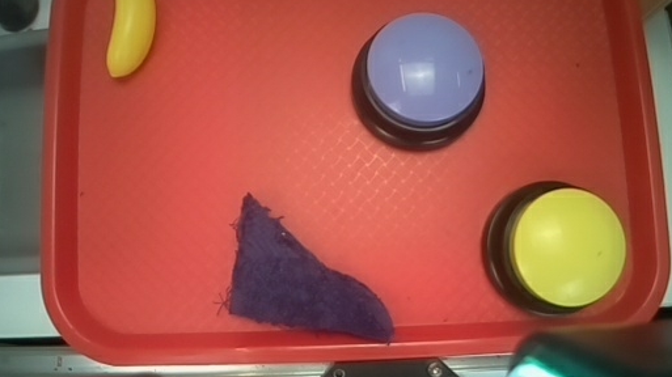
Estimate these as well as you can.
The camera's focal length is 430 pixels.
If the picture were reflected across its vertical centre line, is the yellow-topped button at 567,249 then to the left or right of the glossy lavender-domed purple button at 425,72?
left
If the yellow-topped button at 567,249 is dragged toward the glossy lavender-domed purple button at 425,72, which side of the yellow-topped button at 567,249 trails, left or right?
right
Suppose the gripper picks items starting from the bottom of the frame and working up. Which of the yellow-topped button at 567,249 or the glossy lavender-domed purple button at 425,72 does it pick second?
the glossy lavender-domed purple button
